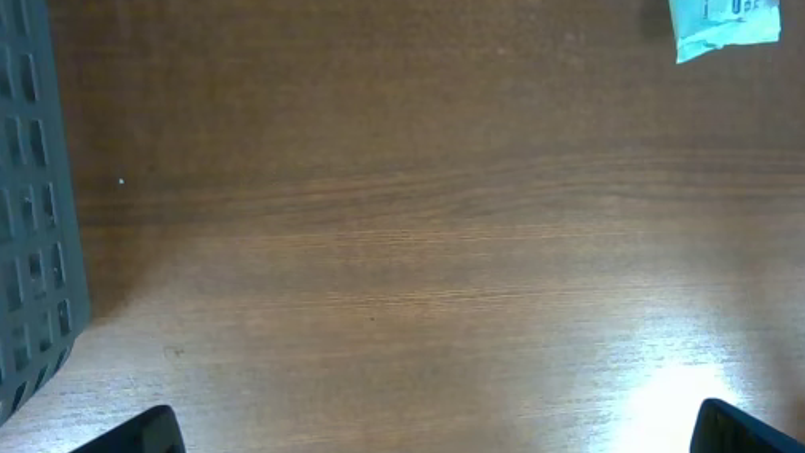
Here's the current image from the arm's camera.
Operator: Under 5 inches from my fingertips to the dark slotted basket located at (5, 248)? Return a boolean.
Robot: False
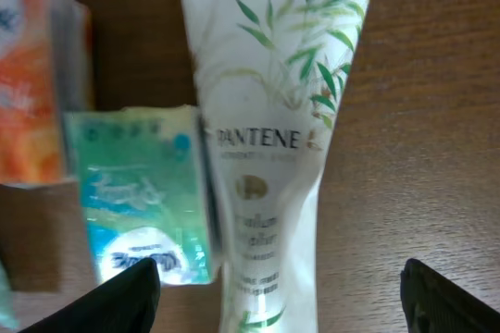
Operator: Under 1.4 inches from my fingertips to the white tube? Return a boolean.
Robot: False
